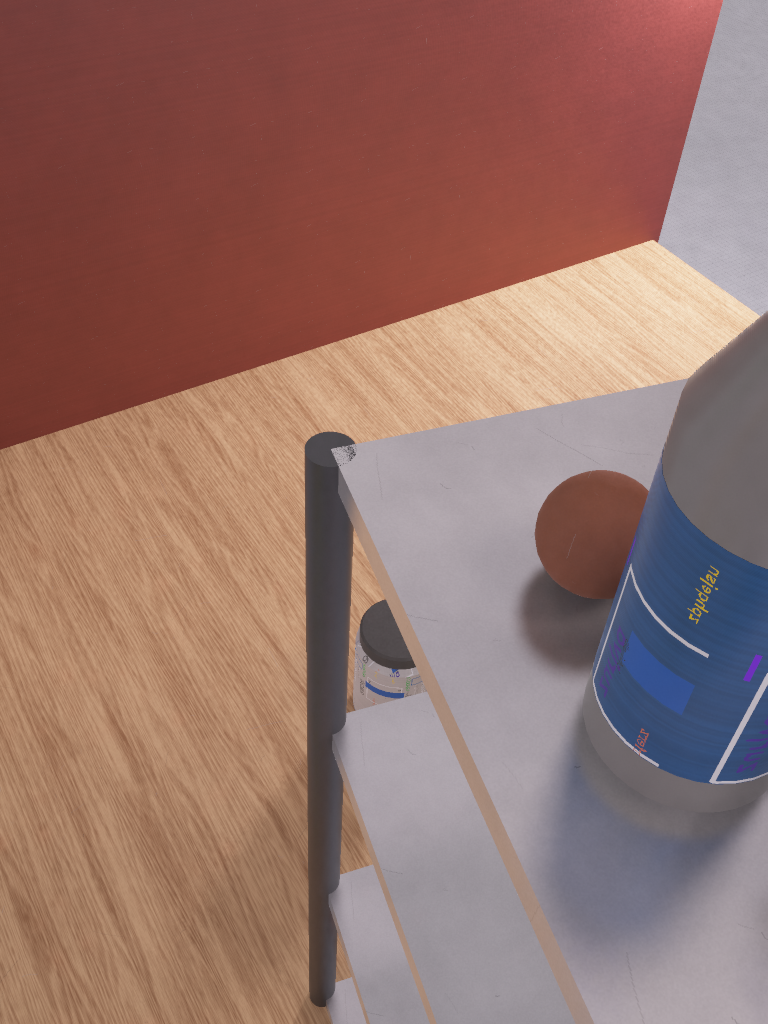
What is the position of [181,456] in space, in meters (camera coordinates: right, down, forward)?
(-0.223, -0.061, 1.143)

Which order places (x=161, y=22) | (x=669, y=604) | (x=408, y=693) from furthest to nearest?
(x=161, y=22)
(x=408, y=693)
(x=669, y=604)

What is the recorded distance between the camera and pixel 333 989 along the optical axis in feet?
2.413

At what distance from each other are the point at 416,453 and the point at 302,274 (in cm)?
87.7

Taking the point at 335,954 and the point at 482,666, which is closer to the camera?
the point at 482,666

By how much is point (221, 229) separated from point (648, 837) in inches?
37.41

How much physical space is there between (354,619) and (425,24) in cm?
61.9

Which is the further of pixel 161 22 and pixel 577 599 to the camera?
pixel 161 22

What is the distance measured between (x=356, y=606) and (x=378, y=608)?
144 mm

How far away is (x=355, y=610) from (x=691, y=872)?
2.447 ft

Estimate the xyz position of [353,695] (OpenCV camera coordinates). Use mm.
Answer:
(-27, 162, 915)

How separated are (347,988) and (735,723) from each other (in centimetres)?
58.8

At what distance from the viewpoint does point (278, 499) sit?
1104 millimetres

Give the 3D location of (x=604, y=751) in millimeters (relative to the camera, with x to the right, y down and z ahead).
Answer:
(61, 66, 285)

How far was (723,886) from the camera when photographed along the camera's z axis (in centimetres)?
26.4

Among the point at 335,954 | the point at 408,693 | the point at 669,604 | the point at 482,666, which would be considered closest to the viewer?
the point at 669,604

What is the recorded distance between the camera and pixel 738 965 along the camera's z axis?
0.820ft

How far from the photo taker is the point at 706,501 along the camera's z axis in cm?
21.3

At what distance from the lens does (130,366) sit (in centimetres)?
115.8

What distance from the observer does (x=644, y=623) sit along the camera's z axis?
0.813 feet

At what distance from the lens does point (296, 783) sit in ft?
2.860

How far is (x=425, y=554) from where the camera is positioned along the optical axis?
0.338 meters

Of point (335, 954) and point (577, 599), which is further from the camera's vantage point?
point (335, 954)
